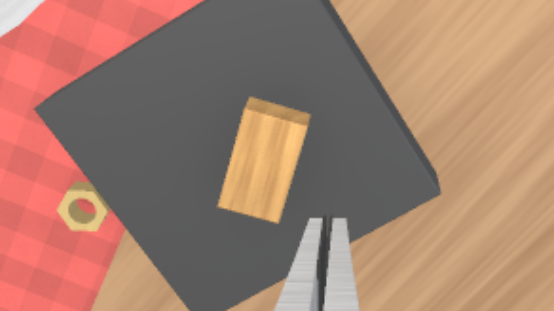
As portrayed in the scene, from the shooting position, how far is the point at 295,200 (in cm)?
32.7

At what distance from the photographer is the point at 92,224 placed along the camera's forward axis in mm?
357

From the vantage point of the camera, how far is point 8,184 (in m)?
0.365

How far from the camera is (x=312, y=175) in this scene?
32.2 centimetres

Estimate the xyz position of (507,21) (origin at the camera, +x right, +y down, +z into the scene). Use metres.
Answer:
(0.097, -0.056, 0.314)

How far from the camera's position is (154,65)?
311 mm

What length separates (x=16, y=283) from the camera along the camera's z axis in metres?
0.384

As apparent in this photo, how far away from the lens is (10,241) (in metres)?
0.376

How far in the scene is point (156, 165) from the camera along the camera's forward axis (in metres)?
0.327

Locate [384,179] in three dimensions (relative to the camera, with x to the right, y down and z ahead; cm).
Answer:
(4.4, 1.0, 31.9)
